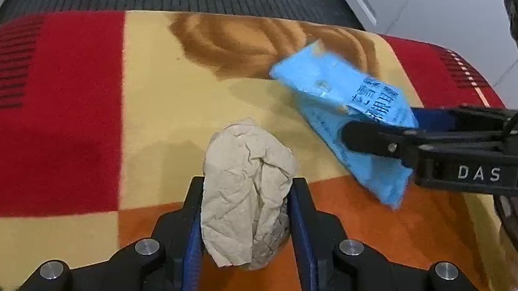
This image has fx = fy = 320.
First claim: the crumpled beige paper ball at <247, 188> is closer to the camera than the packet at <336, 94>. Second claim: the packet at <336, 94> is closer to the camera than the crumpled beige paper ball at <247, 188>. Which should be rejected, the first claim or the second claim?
The second claim
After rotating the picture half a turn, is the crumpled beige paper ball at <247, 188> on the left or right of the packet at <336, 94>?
Right
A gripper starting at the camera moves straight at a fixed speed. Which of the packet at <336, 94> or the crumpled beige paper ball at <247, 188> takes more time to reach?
The packet
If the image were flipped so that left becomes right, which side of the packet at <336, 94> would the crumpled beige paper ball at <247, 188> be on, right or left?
Right
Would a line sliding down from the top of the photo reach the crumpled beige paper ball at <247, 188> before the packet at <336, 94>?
No
